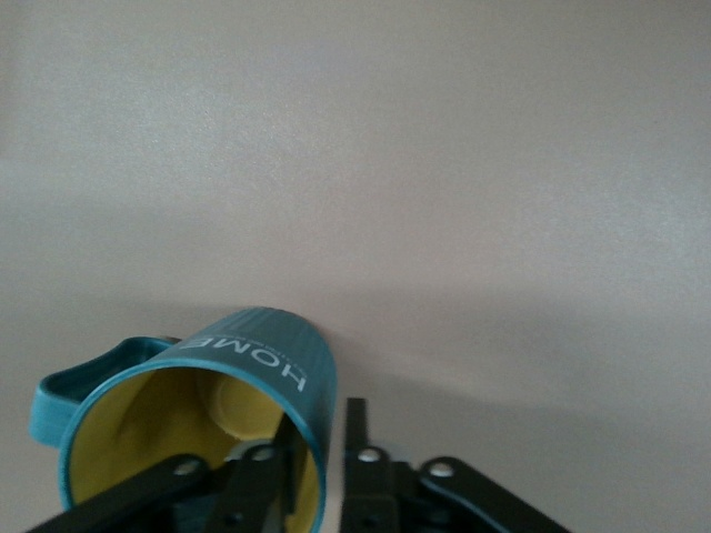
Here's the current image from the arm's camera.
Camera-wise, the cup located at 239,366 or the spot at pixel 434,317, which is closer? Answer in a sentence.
When the cup located at 239,366 and the spot at pixel 434,317 are compared by distance to the camera, the closer is the cup located at 239,366.
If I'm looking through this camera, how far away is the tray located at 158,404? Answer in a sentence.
The camera can't see the tray from here.
